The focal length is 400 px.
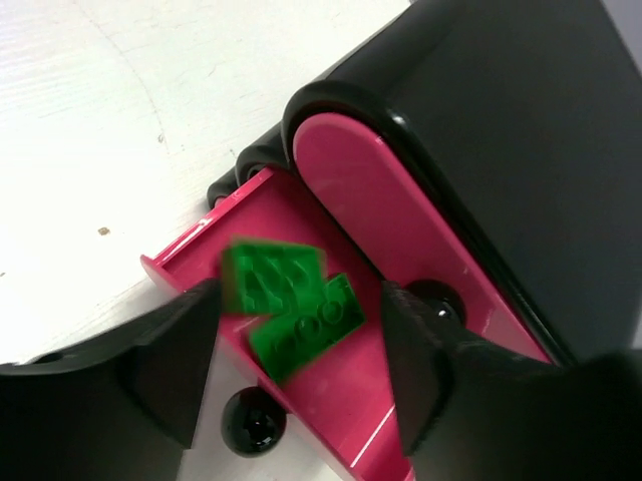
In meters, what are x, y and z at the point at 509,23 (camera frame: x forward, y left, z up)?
(0.167, -0.084, 0.095)

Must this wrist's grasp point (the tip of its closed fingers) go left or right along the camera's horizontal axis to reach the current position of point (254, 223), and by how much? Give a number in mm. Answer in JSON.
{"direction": "left", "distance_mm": 24}

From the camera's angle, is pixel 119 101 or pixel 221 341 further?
pixel 119 101

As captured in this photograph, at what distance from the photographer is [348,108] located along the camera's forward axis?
0.432 ft

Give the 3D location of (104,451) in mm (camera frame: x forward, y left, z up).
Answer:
(70, 38, -37)

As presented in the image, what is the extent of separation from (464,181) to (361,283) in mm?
107

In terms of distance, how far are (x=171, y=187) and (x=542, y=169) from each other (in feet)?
0.72

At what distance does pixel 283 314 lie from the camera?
0.641 feet

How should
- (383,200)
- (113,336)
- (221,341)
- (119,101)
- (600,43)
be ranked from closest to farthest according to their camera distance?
(113,336) < (383,200) < (221,341) < (600,43) < (119,101)

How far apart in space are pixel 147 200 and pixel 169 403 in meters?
0.19

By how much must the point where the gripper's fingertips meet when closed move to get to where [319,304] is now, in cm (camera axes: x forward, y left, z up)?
(6.3, -0.9, -1.5)

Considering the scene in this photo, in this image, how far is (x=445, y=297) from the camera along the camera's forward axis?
6.05 inches

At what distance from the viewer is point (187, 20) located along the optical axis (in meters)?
0.29

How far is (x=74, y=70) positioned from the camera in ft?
0.82

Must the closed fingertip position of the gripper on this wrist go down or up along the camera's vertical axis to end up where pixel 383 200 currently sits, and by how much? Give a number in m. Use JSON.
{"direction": "up", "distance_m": 0.033}

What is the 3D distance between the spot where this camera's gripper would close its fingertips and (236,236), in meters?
0.06

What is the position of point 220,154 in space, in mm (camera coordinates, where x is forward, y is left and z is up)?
(288, 68, 66)

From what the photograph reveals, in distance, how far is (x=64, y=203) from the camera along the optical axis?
0.23 m

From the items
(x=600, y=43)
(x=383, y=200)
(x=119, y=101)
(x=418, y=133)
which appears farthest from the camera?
(x=119, y=101)

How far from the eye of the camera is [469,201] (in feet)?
0.44

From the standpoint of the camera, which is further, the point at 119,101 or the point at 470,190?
the point at 119,101

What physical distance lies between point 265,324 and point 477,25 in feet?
0.53

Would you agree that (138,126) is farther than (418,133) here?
Yes

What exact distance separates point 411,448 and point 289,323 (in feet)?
0.36

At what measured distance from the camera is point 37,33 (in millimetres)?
241

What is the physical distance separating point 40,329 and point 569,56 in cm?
31.1

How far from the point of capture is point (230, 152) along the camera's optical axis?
11.51 inches
